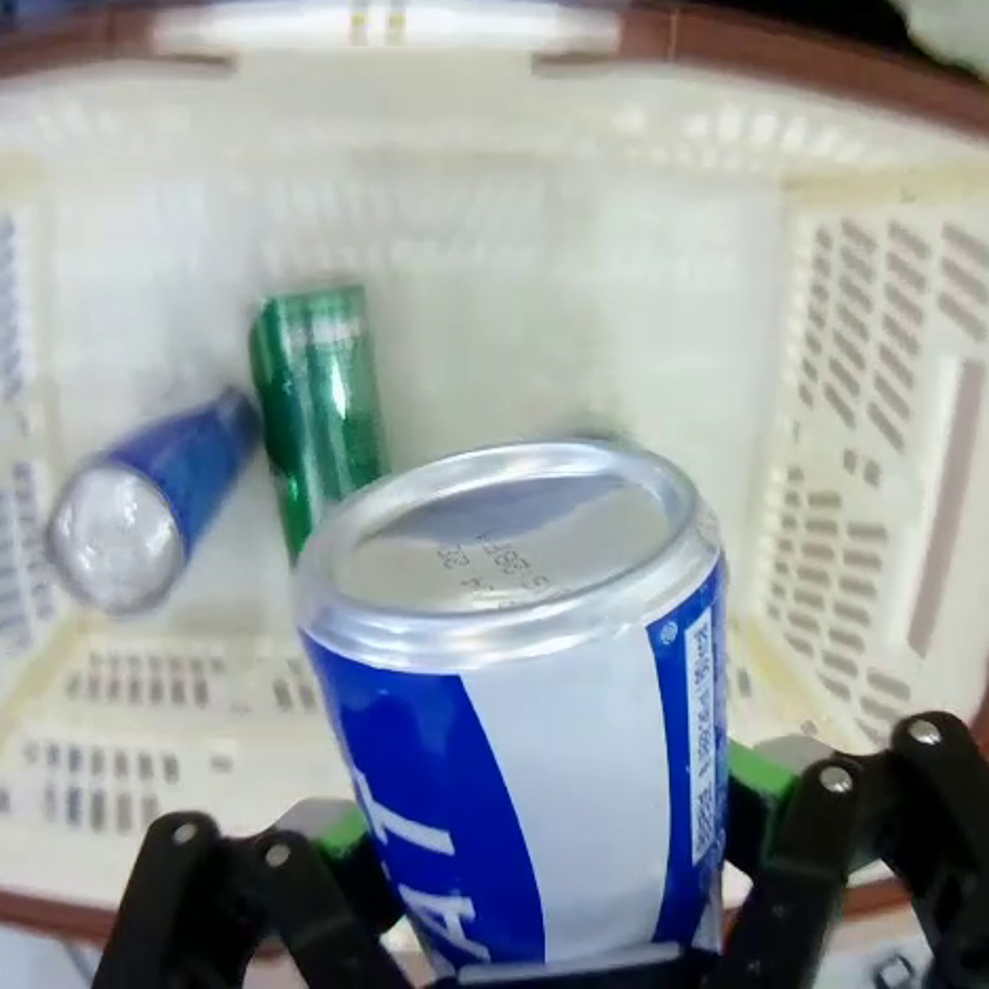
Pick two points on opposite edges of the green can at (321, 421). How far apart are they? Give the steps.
True size ≈ 4.8 cm
Edge pixels: (264, 430), (376, 414)
Size in the image = √((376 − 264)² + (430 − 414)²) = 113 px
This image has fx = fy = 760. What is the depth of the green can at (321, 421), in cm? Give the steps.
Depth = focal length × true size ÷ size in the image = 760 × 4.8 ÷ 113 = 32.3 cm
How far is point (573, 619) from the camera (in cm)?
8.2
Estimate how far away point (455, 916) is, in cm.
9.6
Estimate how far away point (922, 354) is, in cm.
23.9
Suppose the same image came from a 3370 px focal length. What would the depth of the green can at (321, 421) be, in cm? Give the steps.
Depth = focal length × true size ÷ size in the image = 3370 × 4.8 ÷ 113 = 143.2 cm
